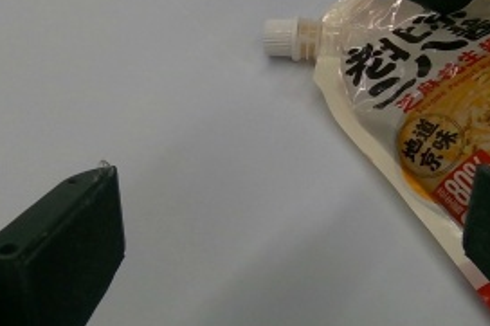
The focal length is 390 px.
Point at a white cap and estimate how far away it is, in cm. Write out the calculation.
Pixel: (290, 35)
Endpoints: (263, 39), (317, 39)
Size in pixels = 317 - 263 = 54 px
Actual size ≈ 2.6 cm
Depth = focal length · actual size / size in pixels = 390 · 2.6 / 54 = 18.8 cm
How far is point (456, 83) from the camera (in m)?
0.147
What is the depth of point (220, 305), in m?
0.143
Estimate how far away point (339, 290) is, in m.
0.137
